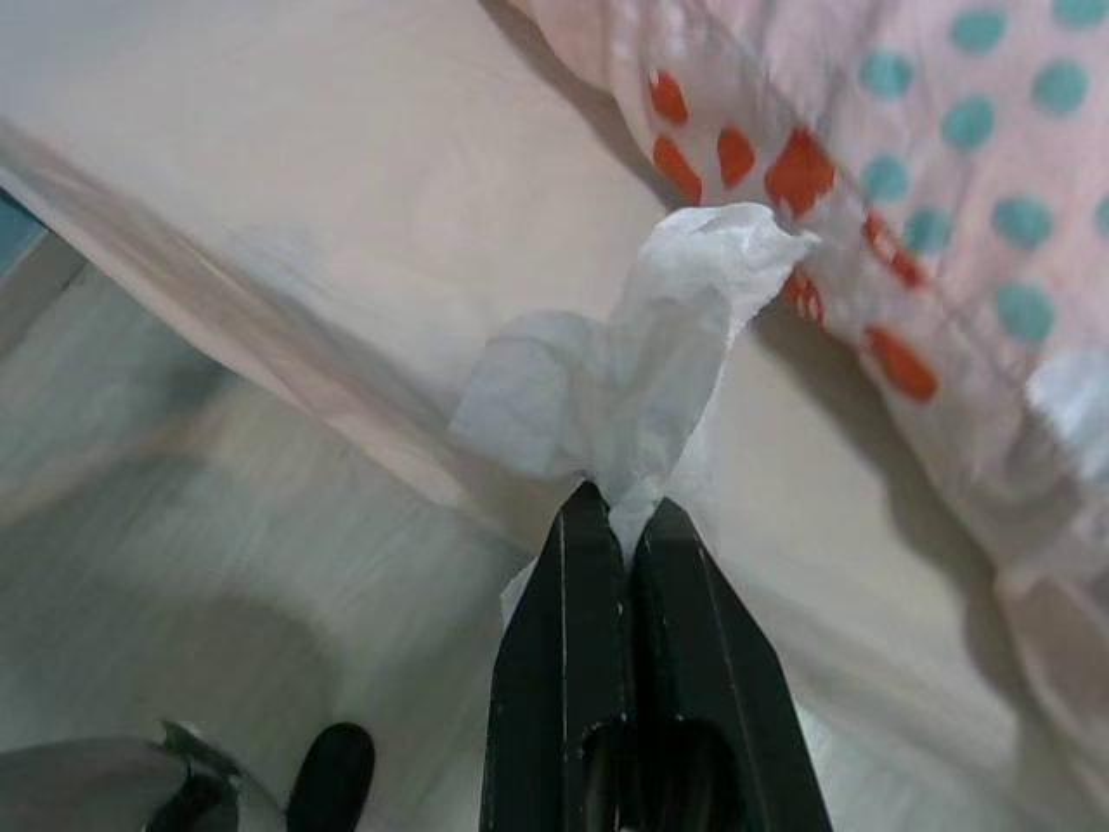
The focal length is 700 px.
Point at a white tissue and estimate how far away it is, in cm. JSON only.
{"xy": [572, 394], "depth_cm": 10.7}
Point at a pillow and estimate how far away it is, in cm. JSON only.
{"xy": [922, 134], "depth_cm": 17.9}
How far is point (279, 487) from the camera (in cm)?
75.7
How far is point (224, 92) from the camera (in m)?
0.382
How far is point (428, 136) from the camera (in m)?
0.351
